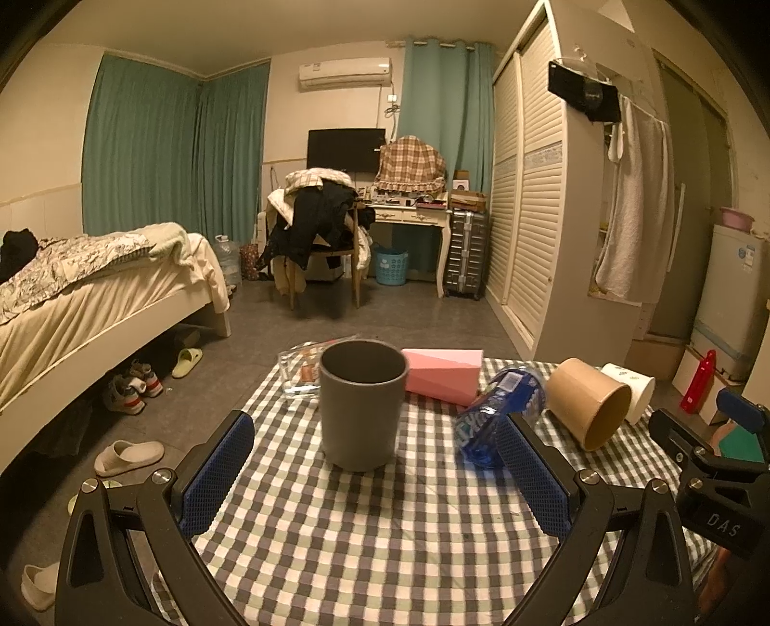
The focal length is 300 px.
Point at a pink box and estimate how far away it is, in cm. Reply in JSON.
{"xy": [442, 374], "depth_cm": 31.8}
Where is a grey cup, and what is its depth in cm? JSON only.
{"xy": [362, 372], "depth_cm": 26.0}
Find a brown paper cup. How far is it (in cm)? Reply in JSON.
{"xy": [586, 400], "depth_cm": 24.1}
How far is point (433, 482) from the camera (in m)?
0.23
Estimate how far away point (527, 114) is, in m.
1.34
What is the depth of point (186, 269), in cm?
112.7
